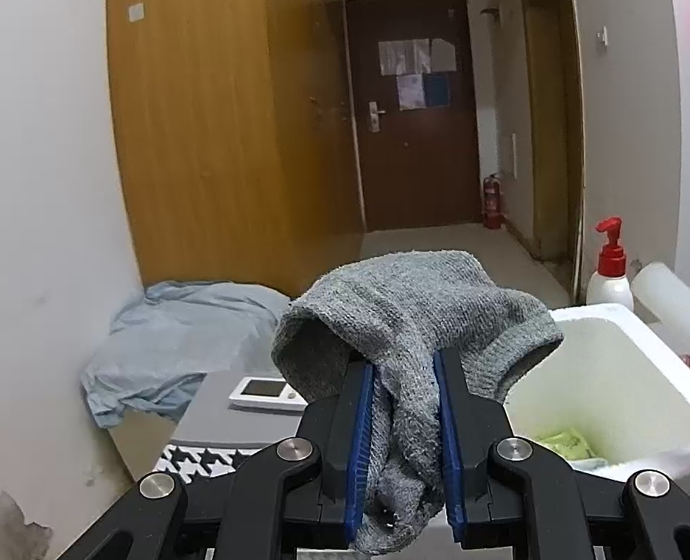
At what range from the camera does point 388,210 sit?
3908 mm

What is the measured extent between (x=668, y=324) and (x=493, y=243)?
328.3 centimetres

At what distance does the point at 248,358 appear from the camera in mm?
1187

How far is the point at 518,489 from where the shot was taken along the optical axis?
0.231 ft

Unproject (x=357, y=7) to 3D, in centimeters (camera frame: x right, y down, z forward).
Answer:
(4.9, -227.7, 332.2)

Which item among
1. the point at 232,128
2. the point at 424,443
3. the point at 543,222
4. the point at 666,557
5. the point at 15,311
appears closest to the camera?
the point at 666,557

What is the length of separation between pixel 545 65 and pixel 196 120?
2.119 metres

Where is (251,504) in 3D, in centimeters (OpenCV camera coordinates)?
(-1.6, 3.6, 6.7)

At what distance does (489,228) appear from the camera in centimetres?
364.1

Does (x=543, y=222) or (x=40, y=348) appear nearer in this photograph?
(x=40, y=348)

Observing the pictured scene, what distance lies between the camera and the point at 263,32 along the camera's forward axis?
1.202m

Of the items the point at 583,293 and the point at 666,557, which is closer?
the point at 666,557

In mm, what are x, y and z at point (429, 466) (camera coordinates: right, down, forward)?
(18, 43, 96)

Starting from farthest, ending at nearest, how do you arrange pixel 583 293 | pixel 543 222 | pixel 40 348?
pixel 543 222 > pixel 583 293 > pixel 40 348

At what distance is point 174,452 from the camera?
17.40 inches

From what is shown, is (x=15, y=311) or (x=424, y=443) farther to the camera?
(x=15, y=311)

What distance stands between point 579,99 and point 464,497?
2.226 meters

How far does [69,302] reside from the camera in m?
1.126

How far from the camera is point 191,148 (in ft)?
4.430

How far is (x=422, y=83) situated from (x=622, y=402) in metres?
3.709

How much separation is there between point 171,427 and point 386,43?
3.402 m

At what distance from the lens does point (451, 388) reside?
0.333 ft

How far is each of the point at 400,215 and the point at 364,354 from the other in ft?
12.712
